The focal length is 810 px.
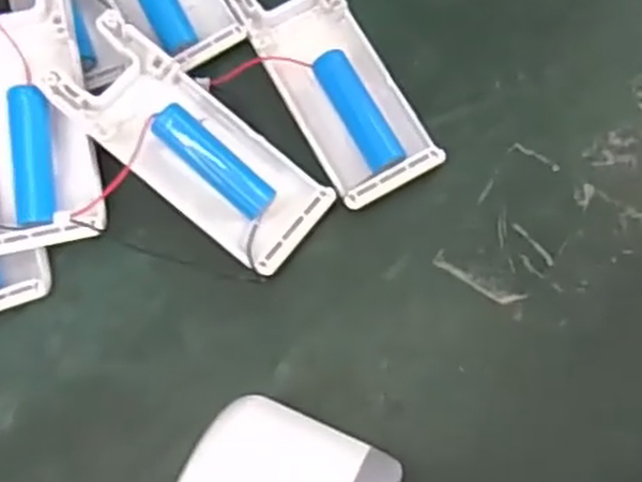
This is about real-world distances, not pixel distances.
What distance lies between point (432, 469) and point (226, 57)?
17.0cm

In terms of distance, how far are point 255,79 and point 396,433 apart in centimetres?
14.1

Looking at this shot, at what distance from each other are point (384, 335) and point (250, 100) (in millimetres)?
102

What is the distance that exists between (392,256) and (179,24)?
120mm

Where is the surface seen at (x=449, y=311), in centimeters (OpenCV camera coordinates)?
(4.6, 2.4, 28.3)

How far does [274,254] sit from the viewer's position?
0.929 feet

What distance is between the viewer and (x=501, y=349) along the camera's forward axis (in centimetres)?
27.9

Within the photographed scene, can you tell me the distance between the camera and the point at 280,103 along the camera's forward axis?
304 millimetres

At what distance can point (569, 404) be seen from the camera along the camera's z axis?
0.271m

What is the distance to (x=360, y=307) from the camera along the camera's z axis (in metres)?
0.286

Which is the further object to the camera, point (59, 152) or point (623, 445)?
point (59, 152)

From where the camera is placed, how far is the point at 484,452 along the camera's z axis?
0.272 metres

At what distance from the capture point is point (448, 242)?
0.289 metres

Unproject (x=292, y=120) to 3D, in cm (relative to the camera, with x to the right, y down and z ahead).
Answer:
(-1.0, -4.6, 30.2)

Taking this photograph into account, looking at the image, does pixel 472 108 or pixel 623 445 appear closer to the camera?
pixel 623 445

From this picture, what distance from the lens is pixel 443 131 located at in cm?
29.8

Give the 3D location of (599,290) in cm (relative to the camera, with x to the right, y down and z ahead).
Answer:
(9.8, 1.7, 27.9)

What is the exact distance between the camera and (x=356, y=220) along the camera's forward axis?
0.949 ft

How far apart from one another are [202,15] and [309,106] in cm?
5.7
